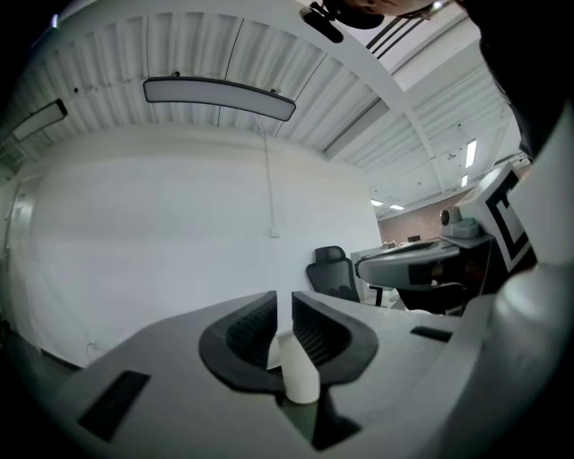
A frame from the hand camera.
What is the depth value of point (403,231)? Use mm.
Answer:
about 4804 millimetres
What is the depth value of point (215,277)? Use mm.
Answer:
about 892 millimetres
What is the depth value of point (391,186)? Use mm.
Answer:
about 3114 millimetres
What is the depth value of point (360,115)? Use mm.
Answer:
about 1283 millimetres
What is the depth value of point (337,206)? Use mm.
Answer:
about 1706 millimetres
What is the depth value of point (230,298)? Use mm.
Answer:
about 890 millimetres
